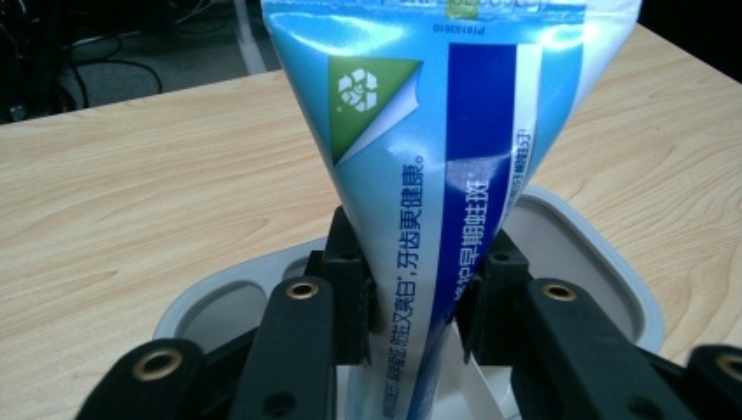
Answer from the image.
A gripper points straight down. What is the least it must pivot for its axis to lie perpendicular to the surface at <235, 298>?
67°
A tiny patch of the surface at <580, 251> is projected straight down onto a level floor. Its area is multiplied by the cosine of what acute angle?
81°
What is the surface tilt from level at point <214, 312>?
64°
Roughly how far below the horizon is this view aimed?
53°
